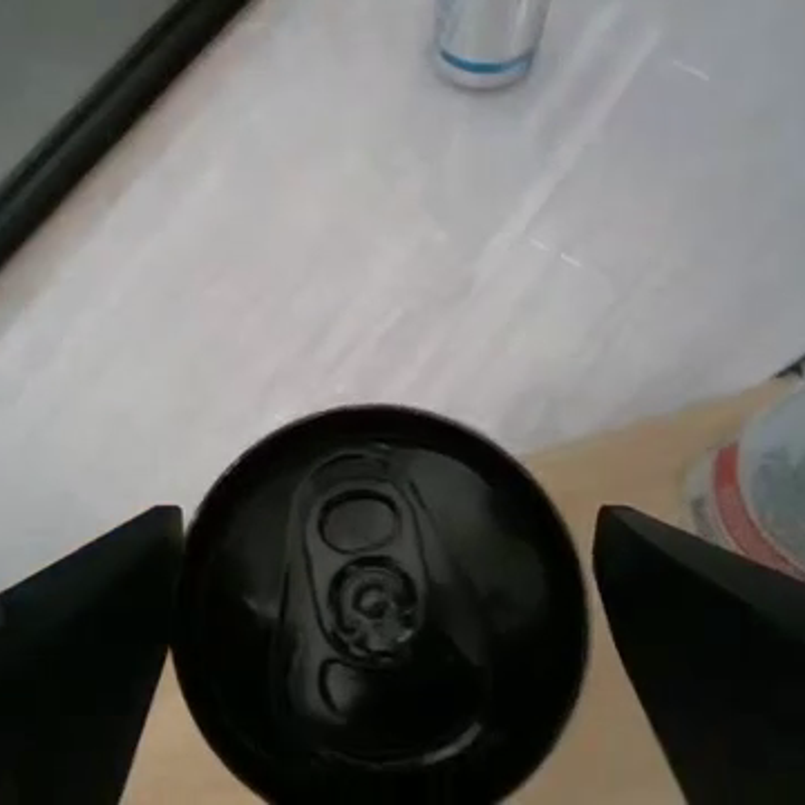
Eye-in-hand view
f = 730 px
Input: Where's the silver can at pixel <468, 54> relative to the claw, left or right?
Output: Right, I think.
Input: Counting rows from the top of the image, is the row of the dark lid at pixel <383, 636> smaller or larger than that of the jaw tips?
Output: The row number is larger for the dark lid at pixel <383, 636>.
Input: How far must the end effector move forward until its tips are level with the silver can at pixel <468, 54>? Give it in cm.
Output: Roughly 27.6 cm.
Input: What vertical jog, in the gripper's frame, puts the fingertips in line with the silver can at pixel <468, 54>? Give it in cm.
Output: Go 9.6 cm up.
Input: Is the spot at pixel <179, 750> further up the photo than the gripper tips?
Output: No.
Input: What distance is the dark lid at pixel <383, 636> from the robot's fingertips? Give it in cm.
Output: Estimated at 2.0 cm.
